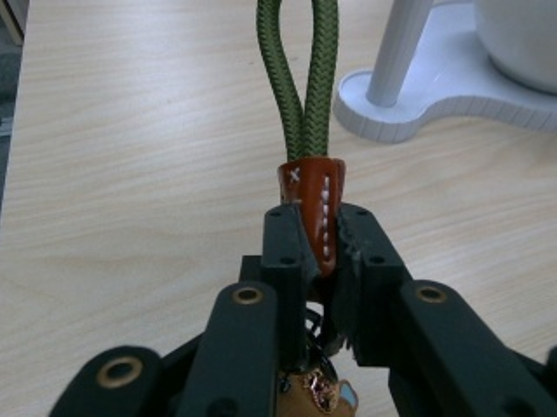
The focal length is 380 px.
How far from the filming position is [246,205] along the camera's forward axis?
0.198m

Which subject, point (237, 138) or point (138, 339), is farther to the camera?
point (237, 138)

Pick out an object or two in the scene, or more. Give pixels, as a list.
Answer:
- green cord keychain (300, 86)

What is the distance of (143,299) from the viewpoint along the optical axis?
162mm

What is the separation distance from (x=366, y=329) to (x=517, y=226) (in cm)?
17.0

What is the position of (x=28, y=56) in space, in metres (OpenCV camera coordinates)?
(-0.176, -0.108, 0.268)

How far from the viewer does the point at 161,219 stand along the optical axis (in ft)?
0.618

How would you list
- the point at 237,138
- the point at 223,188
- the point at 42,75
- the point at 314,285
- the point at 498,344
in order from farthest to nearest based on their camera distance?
1. the point at 42,75
2. the point at 237,138
3. the point at 223,188
4. the point at 314,285
5. the point at 498,344

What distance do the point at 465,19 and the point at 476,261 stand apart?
24.2cm

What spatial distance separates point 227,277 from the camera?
17.2 cm

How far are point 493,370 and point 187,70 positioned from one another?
26.8cm

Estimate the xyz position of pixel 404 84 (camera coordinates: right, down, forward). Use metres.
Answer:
(0.086, -0.085, 0.255)

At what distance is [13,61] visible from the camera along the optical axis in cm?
134.4

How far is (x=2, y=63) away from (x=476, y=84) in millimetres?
1600

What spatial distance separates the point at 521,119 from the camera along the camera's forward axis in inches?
10.01

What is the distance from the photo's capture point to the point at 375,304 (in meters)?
0.075

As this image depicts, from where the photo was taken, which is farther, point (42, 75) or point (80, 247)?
point (42, 75)

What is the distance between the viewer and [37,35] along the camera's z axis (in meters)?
0.285
